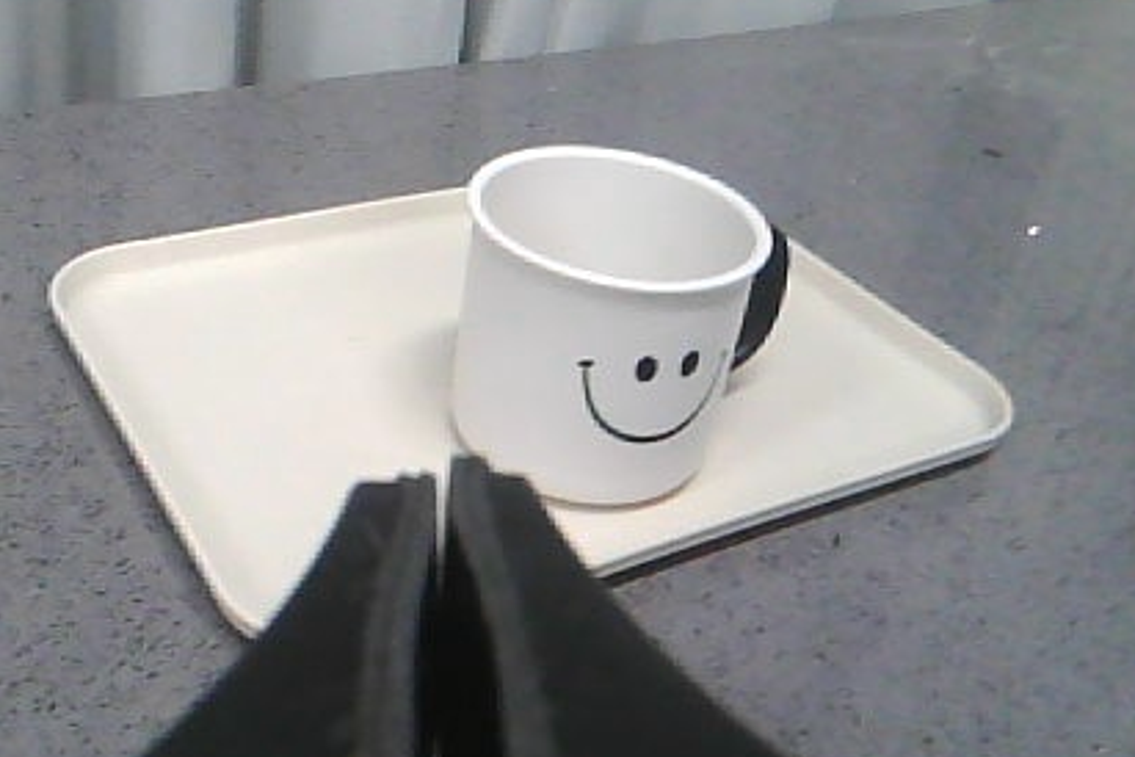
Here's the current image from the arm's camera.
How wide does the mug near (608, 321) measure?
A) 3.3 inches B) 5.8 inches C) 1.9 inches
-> A
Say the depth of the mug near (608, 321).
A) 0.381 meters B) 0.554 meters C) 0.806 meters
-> A
